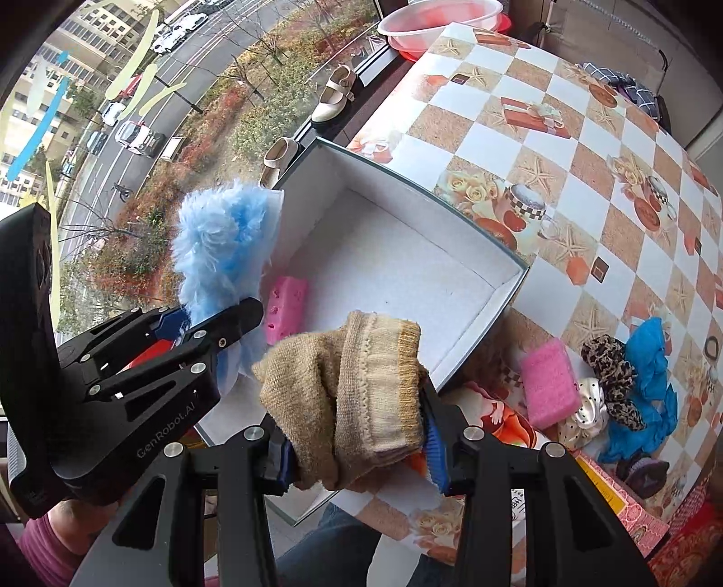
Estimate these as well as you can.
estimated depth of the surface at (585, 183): 23 cm.
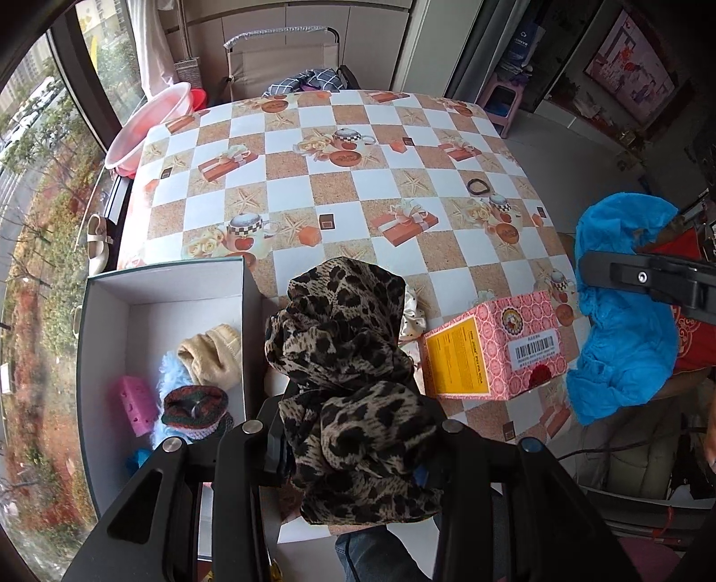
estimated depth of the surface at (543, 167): 134 cm.
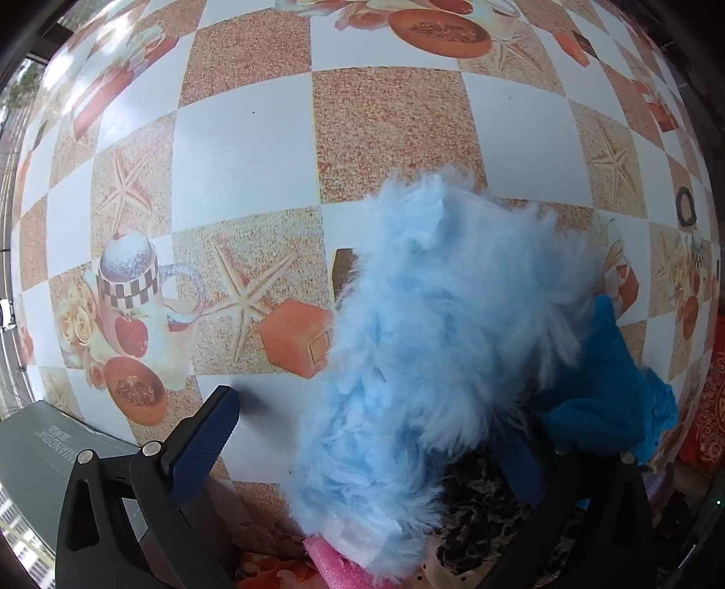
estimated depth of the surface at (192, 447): 7 cm.
